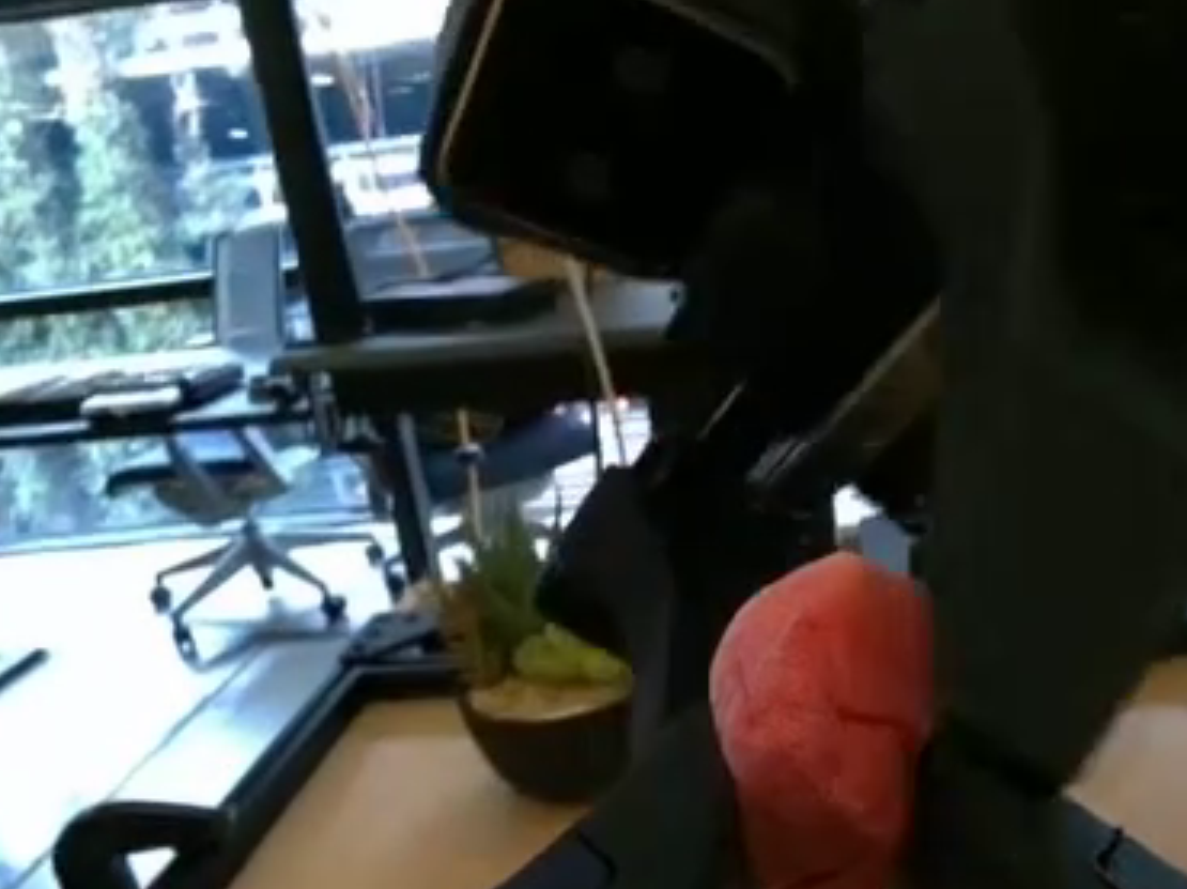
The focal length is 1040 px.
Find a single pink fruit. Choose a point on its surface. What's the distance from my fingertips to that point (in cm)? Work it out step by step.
Where the fingertips would meet: at (815, 751), depth ≈ 11.0 cm
Single pink fruit: at (822, 726), depth ≈ 8.6 cm
Ahead = object depth - fingertip depth = 8.6 - 11.0 = -2.4 cm
Right of the fingertips ≈ -0.2 cm
Down from the fingertips ≈ -0.6 cm
Distance = √(ahead² + right² + down²) = √((-2.4)² + (-0.2)² + (-0.6)²) = 2.5 cm
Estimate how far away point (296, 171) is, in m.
0.910
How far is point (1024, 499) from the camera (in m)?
0.086
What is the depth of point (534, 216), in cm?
16.6
